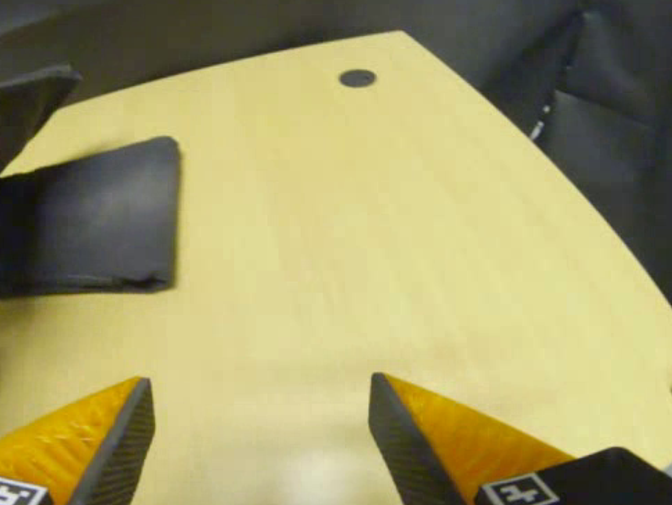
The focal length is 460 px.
How far from the camera would you say the pale wooden desk at (340,249) is? Use centimeters. Digits only.
39.6

I'd like the distance from the camera to the jeans at (92,221). Use centimeters. Digits only.
40.6

Which would the camera see as farther away: pixel (31,310) or pixel (342,58)?
pixel (342,58)

How much greater is the camera distance to pixel (330,52) than to pixel (514,407)? Use centimeters. Digits only.
32.9

Please compute the straight-line distance between pixel (471,211) and the jeans at (92,221). Use centimeters. Digits only.
38.2

How much more remote from the camera is pixel (471,211) than pixel (549,468)? Use centimeters. Digits only.
33.3

